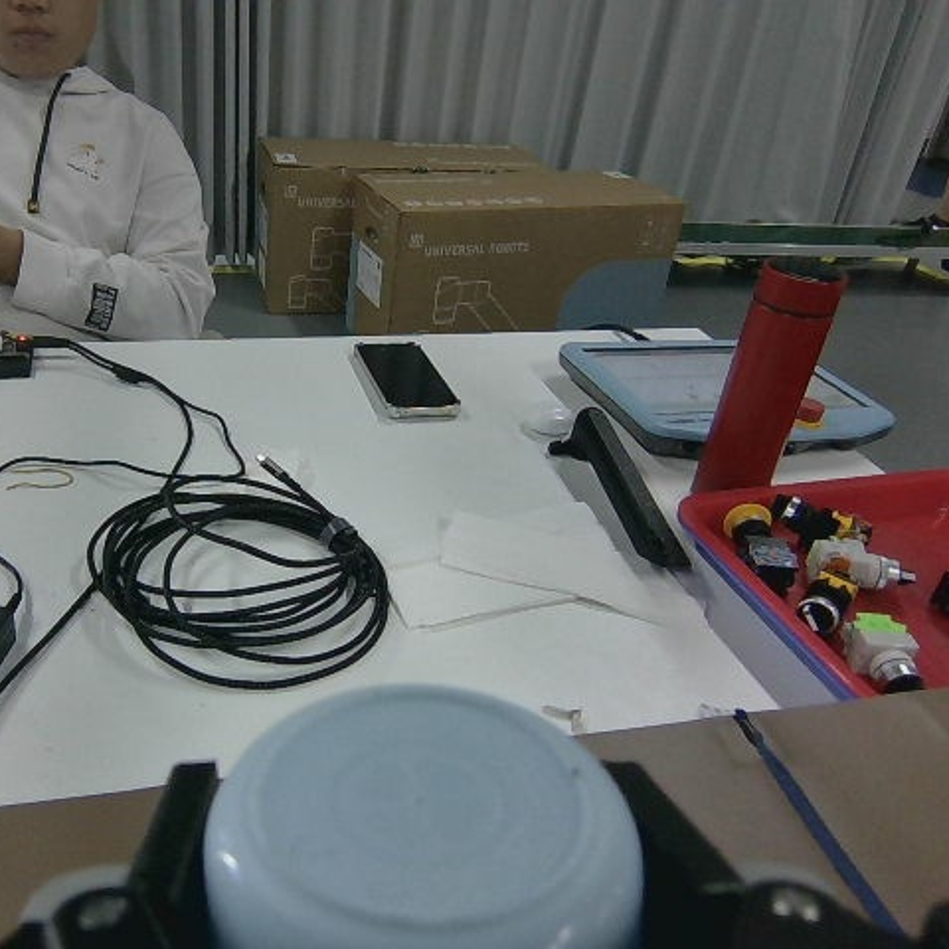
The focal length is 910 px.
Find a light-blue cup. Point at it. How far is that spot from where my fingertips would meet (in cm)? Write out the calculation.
Where the fingertips would meet: pixel (406, 812), depth ≈ 16.0 cm
Light-blue cup: pixel (402, 815), depth ≈ 11.6 cm
Forward = object depth − fingertip depth = 11.6 − 16.0 = -4.4 cm
Right of the fingertips ≈ -0.4 cm
Down from the fingertips ≈ -1.6 cm
Distance = √(forward² + right² + down²) = √((-4.4)² + (-0.4)² + (-1.6)²) = 4.7 cm
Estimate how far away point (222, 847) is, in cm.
11.5
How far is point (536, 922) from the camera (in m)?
0.102
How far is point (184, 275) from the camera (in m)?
1.266
